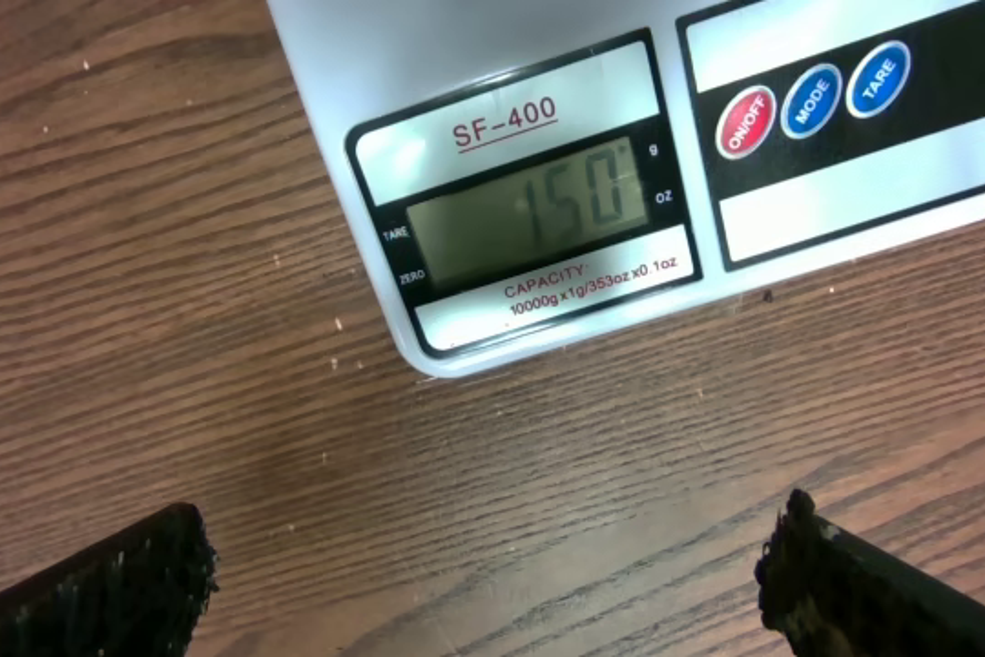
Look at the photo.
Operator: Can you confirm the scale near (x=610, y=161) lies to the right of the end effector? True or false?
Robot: True
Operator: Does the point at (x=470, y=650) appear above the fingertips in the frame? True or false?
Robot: False
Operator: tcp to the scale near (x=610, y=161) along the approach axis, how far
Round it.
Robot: ~6 centimeters
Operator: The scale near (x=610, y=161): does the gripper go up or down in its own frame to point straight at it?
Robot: Up
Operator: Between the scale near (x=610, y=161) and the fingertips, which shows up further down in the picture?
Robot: The fingertips
